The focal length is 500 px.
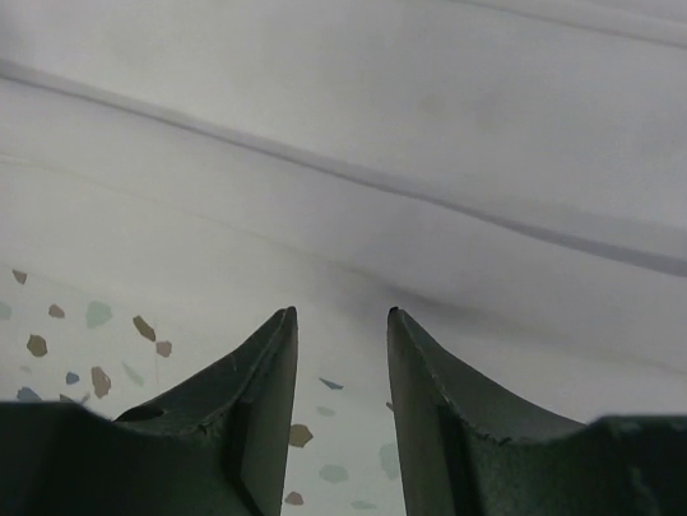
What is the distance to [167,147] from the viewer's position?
18.4 centimetres

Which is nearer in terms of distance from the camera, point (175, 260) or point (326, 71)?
point (326, 71)

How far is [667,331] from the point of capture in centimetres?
15.5

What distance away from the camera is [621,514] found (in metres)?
0.03

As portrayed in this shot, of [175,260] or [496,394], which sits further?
[175,260]

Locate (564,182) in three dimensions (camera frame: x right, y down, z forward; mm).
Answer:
(66, -22, 149)

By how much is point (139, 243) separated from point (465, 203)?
0.13 m

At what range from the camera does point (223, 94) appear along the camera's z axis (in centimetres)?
17.1

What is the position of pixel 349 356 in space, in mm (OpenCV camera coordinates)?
(3, 39, 199)

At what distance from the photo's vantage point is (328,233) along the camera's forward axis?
177 mm

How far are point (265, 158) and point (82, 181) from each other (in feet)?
0.28

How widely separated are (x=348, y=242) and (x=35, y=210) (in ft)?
0.47

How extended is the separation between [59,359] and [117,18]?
17.3 centimetres

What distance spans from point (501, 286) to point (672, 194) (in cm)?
5.5

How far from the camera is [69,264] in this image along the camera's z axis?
0.23 meters

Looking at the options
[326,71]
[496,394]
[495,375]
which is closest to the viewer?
[496,394]

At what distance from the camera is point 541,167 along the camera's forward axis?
0.491 ft

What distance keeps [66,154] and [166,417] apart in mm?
162

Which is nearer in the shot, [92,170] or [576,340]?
[576,340]

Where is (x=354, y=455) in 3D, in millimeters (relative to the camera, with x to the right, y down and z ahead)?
(5, 87, 219)

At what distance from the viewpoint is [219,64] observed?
16.7 centimetres

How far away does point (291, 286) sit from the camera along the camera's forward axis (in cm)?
19.2

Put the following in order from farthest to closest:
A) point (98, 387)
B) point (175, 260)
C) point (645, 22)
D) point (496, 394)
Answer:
point (98, 387)
point (175, 260)
point (645, 22)
point (496, 394)
